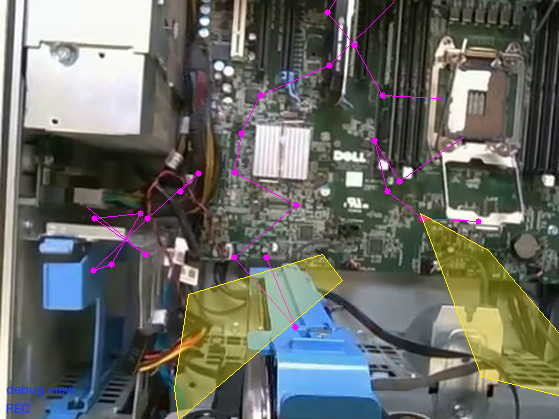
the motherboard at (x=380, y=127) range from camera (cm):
44
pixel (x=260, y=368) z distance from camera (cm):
12
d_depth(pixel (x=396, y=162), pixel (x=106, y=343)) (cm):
8
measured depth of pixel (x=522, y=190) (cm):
45
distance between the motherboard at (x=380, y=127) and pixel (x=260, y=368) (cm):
34
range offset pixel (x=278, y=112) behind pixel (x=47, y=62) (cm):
16
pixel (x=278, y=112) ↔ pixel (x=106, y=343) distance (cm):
22
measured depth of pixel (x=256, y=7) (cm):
43
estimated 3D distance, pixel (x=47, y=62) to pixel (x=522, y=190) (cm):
38
